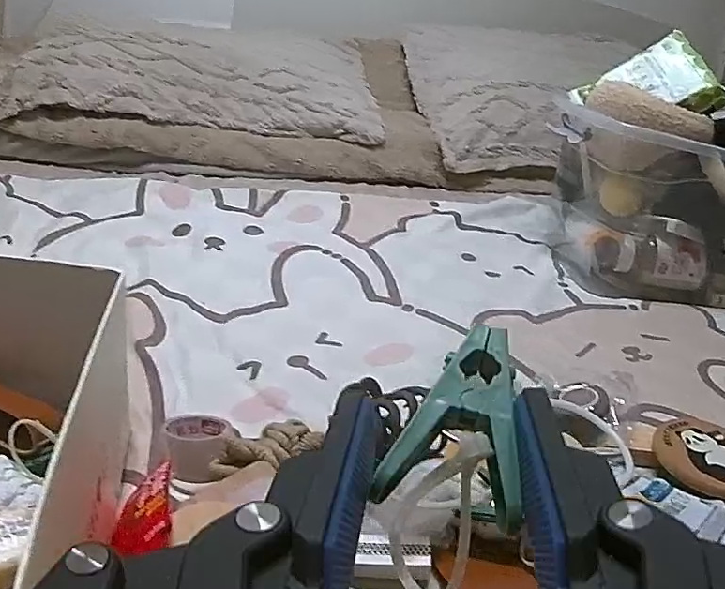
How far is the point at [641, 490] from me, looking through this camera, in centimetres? Estimated at 30.9 centimetres.
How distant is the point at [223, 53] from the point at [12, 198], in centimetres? 46.7 centimetres or so.
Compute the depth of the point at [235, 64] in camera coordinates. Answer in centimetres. Looks like 91.8 centimetres.
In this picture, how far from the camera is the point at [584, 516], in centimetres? Maybe 7.8 centimetres.
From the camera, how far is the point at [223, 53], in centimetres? The point at [223, 53] sits about 92.7 centimetres away.
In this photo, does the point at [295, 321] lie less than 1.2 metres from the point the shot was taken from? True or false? True.
